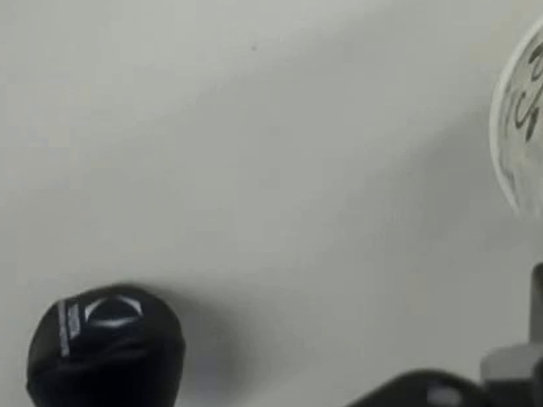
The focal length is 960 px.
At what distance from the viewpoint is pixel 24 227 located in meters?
0.368

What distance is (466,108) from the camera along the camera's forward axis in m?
0.340

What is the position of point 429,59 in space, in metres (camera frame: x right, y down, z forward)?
(0.055, -0.050, 0.331)

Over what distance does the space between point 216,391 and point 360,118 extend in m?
0.139

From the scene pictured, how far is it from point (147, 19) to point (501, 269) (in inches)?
6.52

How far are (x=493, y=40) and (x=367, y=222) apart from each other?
0.085 m

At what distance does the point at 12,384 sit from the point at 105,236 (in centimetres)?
8.3

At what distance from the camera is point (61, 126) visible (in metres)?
0.346

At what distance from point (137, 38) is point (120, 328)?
0.336ft

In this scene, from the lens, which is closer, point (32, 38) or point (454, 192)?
point (32, 38)

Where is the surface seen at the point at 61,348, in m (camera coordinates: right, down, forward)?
(-0.071, 0.050, 0.347)

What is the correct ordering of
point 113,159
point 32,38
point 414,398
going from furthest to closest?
point 113,159
point 32,38
point 414,398

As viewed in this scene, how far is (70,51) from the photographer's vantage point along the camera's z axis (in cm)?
33.2

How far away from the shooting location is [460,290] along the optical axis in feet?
1.254

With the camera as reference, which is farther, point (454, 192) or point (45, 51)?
point (454, 192)

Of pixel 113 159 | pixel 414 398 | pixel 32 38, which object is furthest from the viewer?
pixel 113 159

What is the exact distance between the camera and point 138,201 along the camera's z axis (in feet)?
1.187

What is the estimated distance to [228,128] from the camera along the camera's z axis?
0.346 metres

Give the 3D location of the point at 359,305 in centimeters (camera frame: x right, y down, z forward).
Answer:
(3.6, 4.1, 38.6)

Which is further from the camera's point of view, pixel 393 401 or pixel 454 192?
pixel 454 192

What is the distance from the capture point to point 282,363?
0.402m

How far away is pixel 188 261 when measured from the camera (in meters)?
0.376
